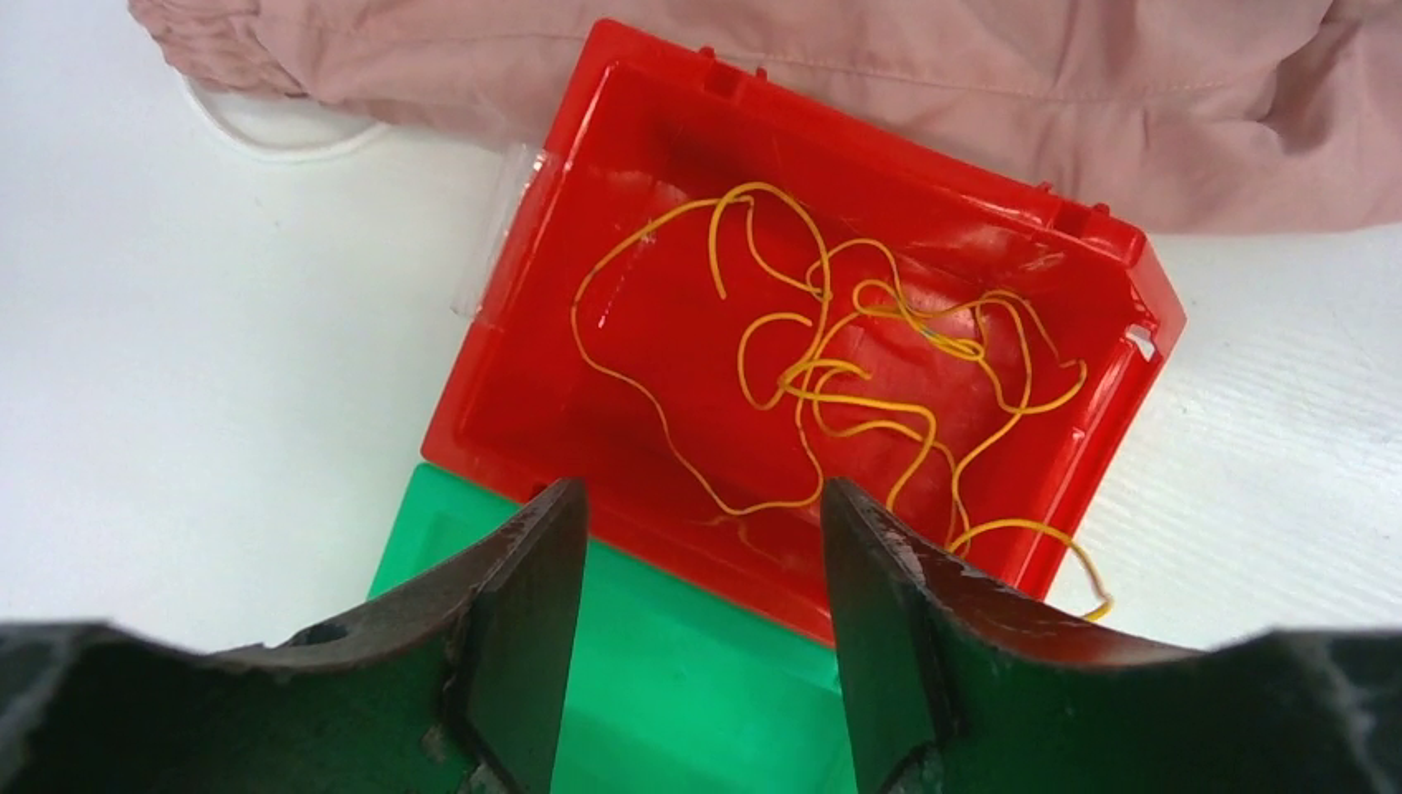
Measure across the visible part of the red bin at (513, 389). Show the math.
Actual span ≈ 17.7 cm
Edge pixels: (502, 244), (1100, 478)
Span in pixels = sqrt((1100 - 502)^2 + (478 - 244)^2) = 642 px
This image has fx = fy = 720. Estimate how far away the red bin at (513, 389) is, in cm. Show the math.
Distance = focal length * actual span / span in pixels = 720 * 17.7 / 642 = 19.9 cm
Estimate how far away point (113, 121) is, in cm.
26.8
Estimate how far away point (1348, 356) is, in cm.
23.4
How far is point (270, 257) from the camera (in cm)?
26.7
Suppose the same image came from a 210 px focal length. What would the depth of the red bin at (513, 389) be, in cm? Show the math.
Distance = focal length * actual span / span in pixels = 210 * 17.7 / 642 = 5.8 cm
